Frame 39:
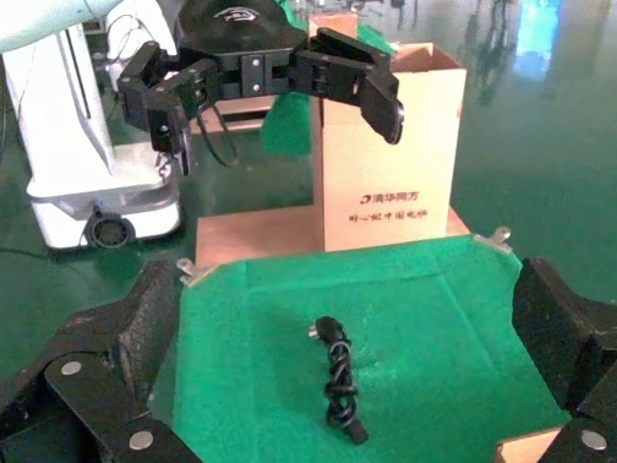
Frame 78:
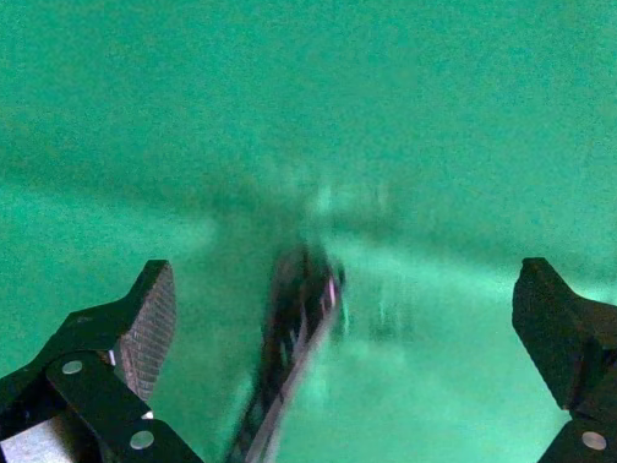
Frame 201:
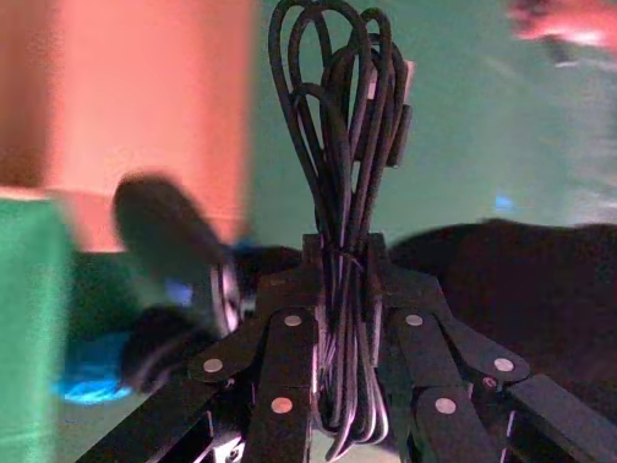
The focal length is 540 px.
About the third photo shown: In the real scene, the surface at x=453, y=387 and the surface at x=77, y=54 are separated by 40.8 cm, point to point.
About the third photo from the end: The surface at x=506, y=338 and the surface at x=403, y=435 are 24.2 cm apart.
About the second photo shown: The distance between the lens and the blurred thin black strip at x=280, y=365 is 25.9 cm.
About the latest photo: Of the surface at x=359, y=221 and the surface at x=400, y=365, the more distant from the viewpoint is the surface at x=359, y=221.
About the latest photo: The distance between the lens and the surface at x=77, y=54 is 40.8 cm.
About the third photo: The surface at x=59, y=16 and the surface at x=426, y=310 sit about 39.3 cm from each other.
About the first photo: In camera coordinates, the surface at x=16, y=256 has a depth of 216.4 cm.
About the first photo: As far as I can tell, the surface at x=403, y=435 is 65.6 cm from the camera.
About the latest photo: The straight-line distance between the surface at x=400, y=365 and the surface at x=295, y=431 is 2.8 cm.
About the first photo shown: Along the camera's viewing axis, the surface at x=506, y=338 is 79.1 cm out.
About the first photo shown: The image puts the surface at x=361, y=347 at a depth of 79.5 cm.
